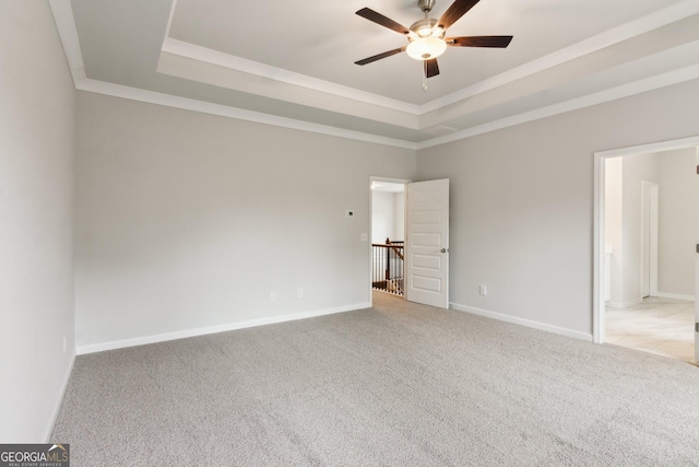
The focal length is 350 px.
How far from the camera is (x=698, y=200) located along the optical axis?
3.28 m

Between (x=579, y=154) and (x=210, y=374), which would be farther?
(x=579, y=154)

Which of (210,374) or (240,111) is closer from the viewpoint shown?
(210,374)

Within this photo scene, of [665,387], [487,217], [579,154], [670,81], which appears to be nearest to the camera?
[665,387]

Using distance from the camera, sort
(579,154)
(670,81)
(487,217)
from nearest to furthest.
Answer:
(670,81), (579,154), (487,217)

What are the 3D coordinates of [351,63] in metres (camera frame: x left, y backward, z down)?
(-0.02, -3.87, -1.86)

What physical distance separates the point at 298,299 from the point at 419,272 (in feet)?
6.96

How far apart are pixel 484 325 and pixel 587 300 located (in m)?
1.21

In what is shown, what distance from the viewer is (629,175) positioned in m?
5.82

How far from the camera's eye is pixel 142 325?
3.88 metres

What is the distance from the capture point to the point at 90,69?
3.34m

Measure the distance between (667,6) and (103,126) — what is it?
5.22m

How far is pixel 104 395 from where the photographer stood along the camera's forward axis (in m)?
2.69

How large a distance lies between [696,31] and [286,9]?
3.25 metres

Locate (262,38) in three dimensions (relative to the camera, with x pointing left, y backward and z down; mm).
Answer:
(827, -3361, -1853)

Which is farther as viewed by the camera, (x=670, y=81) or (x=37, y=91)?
(x=670, y=81)

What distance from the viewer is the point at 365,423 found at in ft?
7.66

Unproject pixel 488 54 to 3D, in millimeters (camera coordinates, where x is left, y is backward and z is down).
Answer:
(-1438, -3643, -1850)

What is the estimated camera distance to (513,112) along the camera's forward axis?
4.49 metres

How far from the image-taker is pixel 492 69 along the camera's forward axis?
4008mm

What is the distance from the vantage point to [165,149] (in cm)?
400

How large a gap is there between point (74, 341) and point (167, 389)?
4.78 feet

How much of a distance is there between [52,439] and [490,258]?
16.0ft
